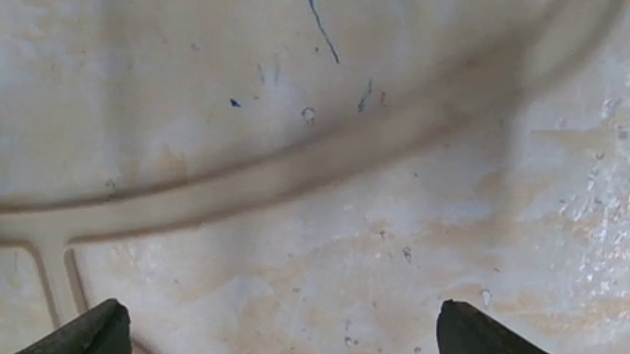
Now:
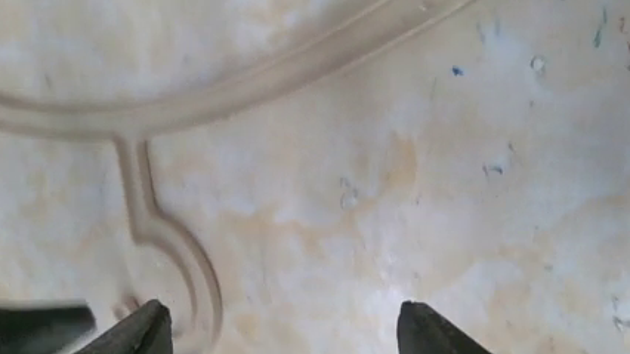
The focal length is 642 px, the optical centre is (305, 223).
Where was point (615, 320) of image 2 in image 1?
[346, 338]
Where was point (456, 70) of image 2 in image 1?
[234, 102]
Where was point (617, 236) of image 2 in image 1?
[355, 271]
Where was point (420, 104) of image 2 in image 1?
[196, 125]
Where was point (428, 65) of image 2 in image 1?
[207, 91]
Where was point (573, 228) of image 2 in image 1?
[321, 260]
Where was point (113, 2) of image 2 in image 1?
out of view
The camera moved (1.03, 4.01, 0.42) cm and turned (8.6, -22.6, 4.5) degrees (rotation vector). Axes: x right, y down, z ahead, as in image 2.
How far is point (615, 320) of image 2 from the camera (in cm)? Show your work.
In image 1: (346, 338)
Lens distortion: small
With the camera's turn undone = (346, 338) rotated by (-8.6, 22.6, -4.5) degrees = (645, 447)
Shift in y = 447 - 320 = 127 px
Pixels from centre = 447 - 223 = 224 px
Depth = (focal length * move down - pixels from centre * move ahead) / shift = (642 * 4.01 - 224 * 0.42) / 127 = (2574.42 - 94.08) / 127 = 2480.34 / 127 = 19.5 cm
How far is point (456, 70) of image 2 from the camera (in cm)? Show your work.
In image 1: (234, 102)
Lens distortion: small
With the camera's turn undone = (234, 102) rotated by (-8.6, 22.6, -4.5) degrees = (486, 194)
Shift in y = 194 - 70 = 124 px
Pixels from centre = 194 - 223 = -29 px
Depth = (focal length * move down - pixels from centre * move ahead) / shift = (642 * 4.01 - (-29) * 0.42) / 124 = (2574.42 - (-12.18)) / 124 = 2586.6 / 124 = 20.9 cm
